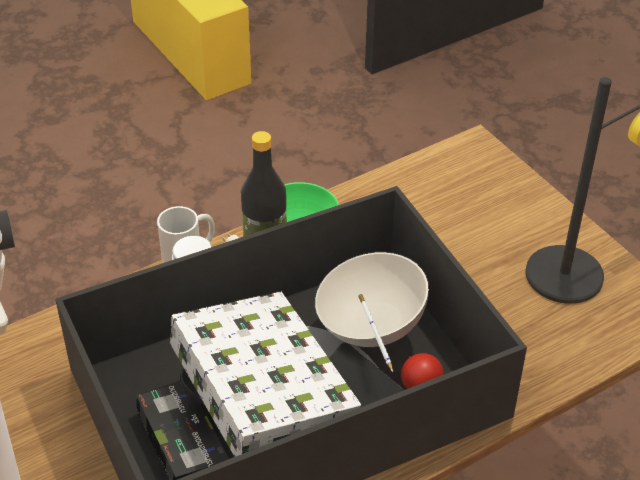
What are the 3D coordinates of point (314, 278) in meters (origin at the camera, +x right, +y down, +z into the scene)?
(-0.010, 0.067, 2.078)

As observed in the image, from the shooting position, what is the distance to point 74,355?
183.9 centimetres

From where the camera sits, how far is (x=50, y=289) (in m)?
2.971

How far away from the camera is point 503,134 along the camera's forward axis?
3414mm

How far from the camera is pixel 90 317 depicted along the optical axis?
74.42 inches

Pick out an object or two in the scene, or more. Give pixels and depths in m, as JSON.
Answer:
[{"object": "bowl", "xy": [383, 293], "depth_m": 1.998}]

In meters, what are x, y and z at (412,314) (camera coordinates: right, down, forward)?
(0.150, 0.121, 1.946)

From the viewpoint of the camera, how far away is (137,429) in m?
1.871

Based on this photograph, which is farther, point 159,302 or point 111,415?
point 159,302

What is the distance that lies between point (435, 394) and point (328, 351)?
25.7cm

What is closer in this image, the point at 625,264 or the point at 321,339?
the point at 321,339

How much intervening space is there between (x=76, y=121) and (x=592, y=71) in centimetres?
154.8

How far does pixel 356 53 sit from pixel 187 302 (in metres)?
1.880

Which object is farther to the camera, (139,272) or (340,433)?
(139,272)

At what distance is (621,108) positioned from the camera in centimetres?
350.3

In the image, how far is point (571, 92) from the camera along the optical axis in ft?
11.670

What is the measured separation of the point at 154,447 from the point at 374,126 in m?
1.779

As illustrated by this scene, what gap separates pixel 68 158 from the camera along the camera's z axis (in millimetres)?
3329
